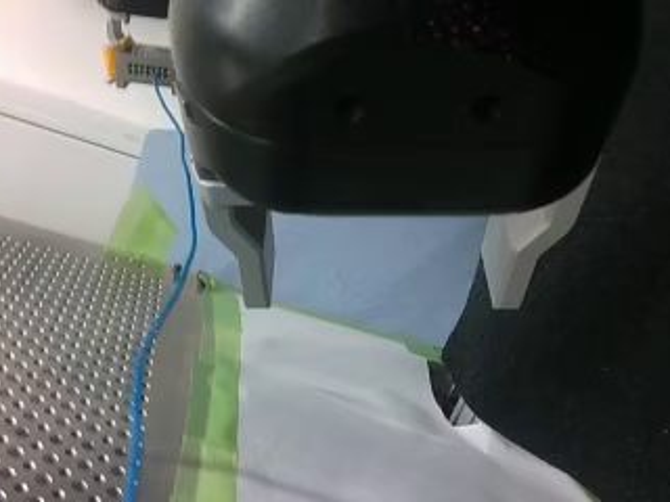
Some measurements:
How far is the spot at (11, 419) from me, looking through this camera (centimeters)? That's 40.1 cm.
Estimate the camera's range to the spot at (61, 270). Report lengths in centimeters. I'd say 64.3 cm.
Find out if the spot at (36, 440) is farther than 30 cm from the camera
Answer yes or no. yes
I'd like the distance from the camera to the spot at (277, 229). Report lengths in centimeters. Depth: 107.5 cm.
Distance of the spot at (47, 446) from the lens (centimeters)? Roughly 38.7 cm.
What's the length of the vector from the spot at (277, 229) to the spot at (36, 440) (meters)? Estimated: 0.707 m.
